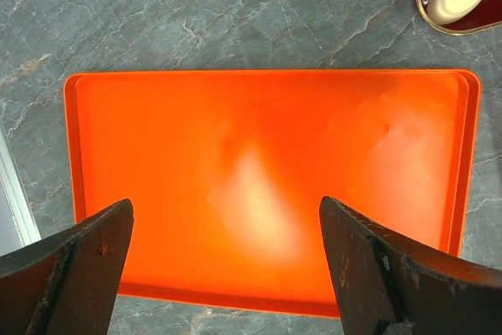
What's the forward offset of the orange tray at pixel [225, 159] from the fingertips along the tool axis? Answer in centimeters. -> roughly 10.5 cm
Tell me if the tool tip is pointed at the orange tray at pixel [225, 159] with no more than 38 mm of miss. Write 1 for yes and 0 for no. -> 0
